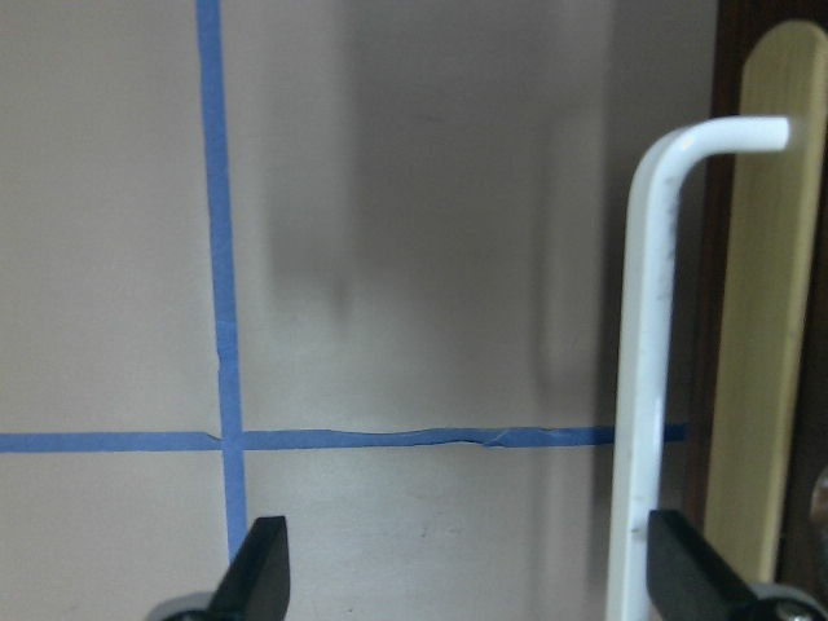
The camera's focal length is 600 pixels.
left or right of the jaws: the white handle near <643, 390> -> right
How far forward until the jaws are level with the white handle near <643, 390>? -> 1.9 centimeters or so.
